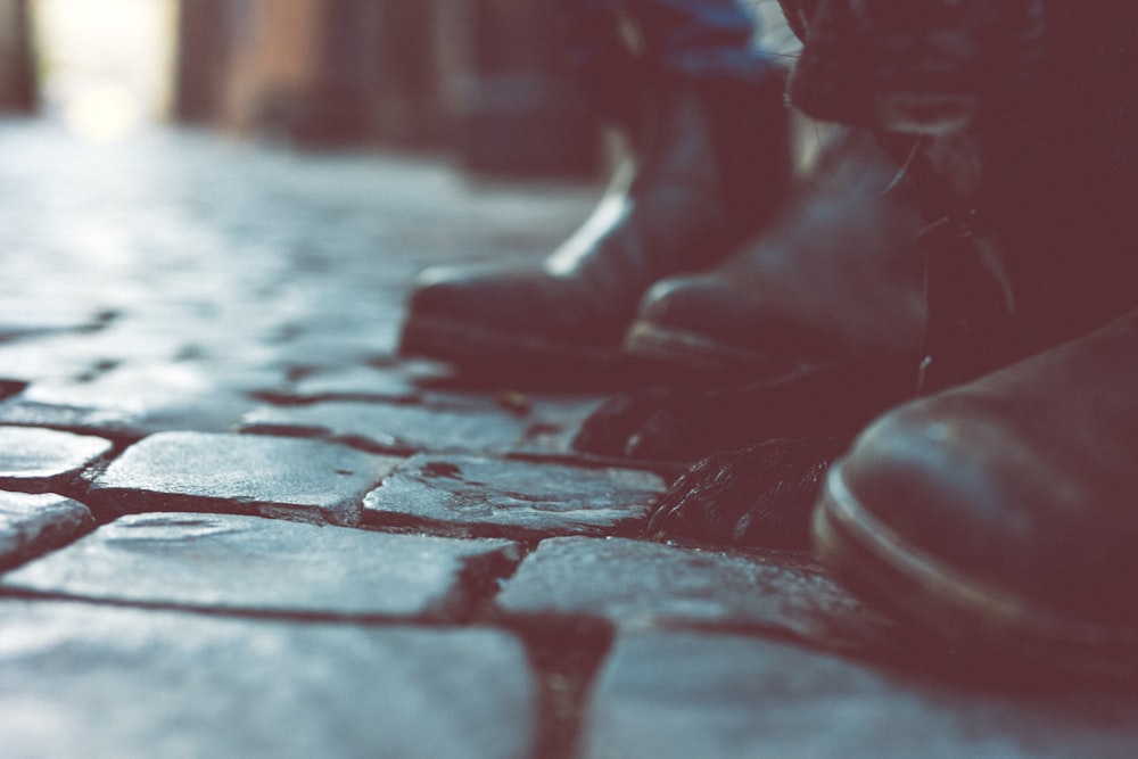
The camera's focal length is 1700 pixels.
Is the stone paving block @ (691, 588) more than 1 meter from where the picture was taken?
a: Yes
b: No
b: No
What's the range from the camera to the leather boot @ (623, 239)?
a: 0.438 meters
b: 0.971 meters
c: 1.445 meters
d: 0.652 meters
b: 0.971 meters
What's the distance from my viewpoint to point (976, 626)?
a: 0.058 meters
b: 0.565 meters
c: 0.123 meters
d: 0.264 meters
b: 0.565 meters
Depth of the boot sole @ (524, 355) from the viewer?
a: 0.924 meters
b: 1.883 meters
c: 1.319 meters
a: 0.924 meters
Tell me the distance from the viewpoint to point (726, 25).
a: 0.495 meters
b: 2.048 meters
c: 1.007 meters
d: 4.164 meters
c: 1.007 meters
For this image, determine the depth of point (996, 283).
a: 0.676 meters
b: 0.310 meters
a: 0.676 meters
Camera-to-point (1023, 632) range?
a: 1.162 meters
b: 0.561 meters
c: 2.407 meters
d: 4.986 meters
b: 0.561 meters
